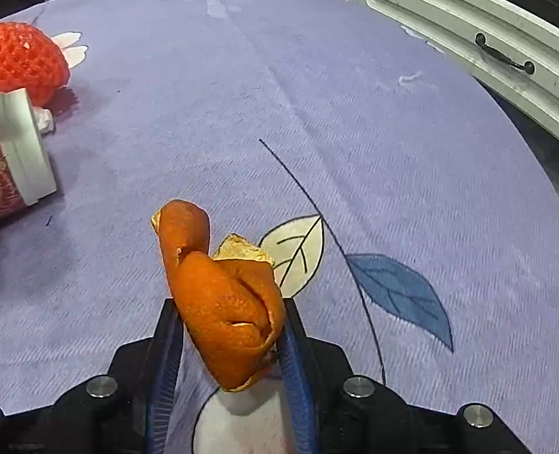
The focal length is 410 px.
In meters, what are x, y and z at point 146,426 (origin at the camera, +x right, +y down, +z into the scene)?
(-0.025, 0.040, 0.071)

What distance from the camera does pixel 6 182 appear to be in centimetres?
16.0

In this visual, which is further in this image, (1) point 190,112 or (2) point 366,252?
(1) point 190,112

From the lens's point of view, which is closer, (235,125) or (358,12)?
(235,125)

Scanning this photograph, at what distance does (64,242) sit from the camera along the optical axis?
0.588 feet

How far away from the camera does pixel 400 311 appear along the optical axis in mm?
159

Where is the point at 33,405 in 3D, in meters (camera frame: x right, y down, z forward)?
(-0.094, 0.072, 0.127)

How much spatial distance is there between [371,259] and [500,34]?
529 millimetres

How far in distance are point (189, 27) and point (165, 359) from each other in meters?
0.336

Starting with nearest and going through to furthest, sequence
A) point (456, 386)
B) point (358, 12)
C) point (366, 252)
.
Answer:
point (456, 386) < point (366, 252) < point (358, 12)

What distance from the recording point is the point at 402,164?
21.6 cm

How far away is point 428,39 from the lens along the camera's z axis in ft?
2.062

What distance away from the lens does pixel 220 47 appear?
1.016 ft

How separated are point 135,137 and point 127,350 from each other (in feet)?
0.561

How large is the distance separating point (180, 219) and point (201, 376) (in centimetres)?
6.2

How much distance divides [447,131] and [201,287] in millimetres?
200

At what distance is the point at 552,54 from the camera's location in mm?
430

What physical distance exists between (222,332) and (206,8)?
37.9 cm

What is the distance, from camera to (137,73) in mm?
286

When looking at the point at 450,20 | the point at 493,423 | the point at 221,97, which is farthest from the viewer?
the point at 450,20

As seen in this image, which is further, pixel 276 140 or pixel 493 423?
pixel 276 140

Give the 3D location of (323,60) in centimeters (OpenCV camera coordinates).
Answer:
(3.6, -12.7, 29.2)

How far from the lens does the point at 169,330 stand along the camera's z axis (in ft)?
0.335
